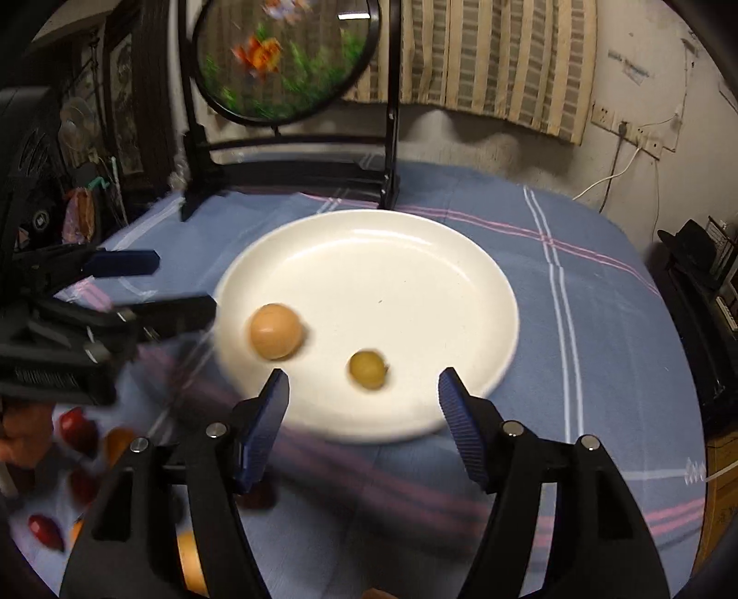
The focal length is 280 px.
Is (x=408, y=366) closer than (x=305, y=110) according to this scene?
Yes

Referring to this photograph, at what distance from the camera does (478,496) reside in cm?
13.5

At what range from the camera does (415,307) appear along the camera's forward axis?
0.25 meters

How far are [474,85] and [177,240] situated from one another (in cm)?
84.4

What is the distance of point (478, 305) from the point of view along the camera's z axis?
23.3 cm

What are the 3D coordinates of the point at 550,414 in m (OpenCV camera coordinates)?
(0.138, 0.085, 0.167)

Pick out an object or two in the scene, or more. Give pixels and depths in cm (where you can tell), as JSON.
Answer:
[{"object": "blue cloth", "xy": [600, 323], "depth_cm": 21.7}, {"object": "loose fruits", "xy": [79, 431]}]

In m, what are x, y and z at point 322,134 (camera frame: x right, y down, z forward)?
(-0.059, -0.227, 0.336)

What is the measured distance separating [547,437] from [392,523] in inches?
4.80

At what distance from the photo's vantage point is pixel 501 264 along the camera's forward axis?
28.0 centimetres

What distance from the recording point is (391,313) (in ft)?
0.80

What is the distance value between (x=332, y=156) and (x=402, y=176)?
173mm

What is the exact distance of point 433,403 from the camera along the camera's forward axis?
0.574ft

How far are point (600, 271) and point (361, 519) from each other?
372 millimetres

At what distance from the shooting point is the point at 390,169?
338mm

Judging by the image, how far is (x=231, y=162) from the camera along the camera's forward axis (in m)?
0.40

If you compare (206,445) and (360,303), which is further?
(360,303)
